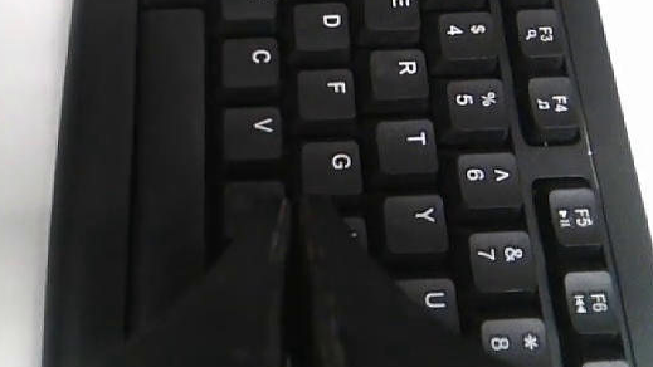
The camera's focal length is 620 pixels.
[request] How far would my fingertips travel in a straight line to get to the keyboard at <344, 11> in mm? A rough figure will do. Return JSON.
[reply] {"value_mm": 74}
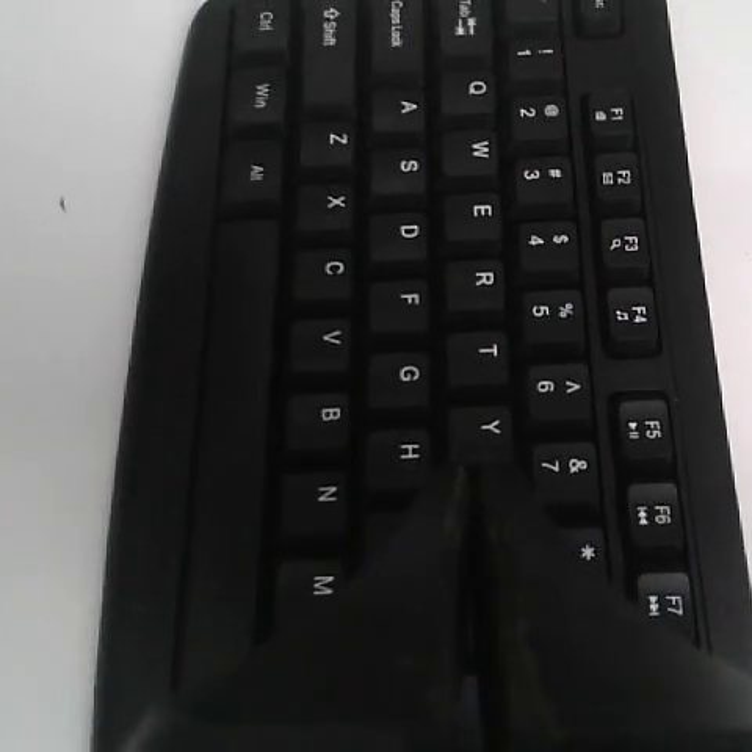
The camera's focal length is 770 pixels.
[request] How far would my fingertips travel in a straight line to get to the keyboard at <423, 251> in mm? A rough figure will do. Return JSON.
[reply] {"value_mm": 95}
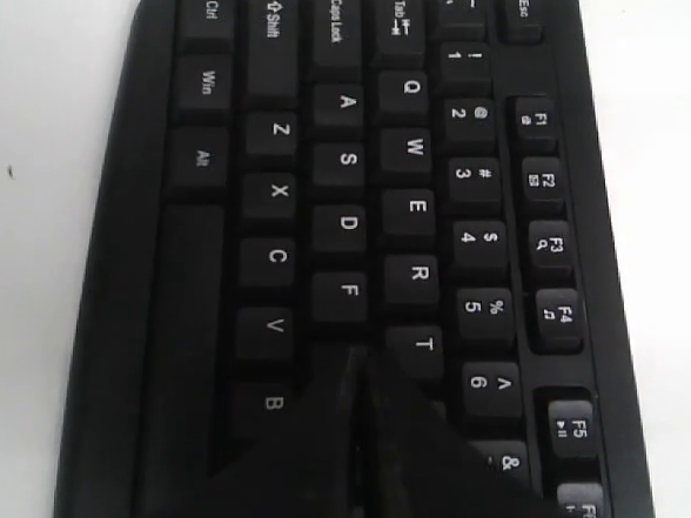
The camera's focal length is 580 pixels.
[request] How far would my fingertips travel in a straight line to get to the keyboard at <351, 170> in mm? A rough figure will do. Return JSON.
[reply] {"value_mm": 71}
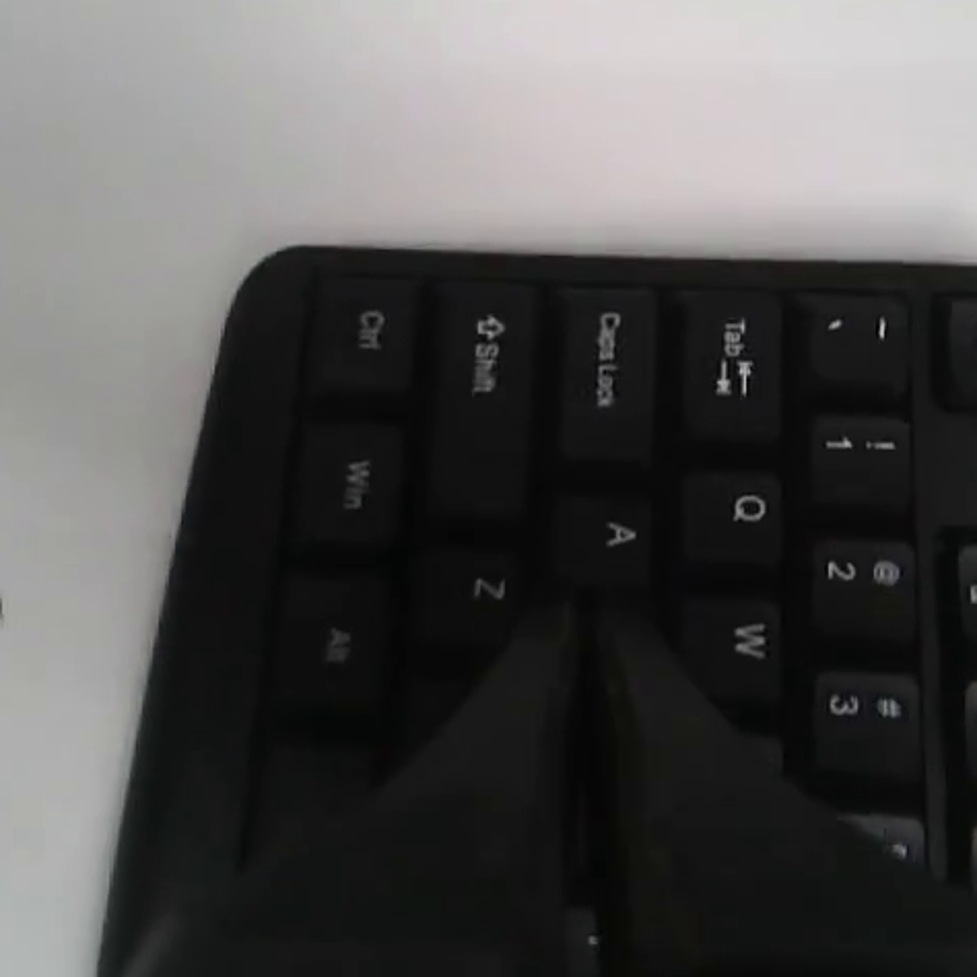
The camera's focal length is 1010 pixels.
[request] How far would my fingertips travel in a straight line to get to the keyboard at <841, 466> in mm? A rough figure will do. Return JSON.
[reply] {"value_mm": 57}
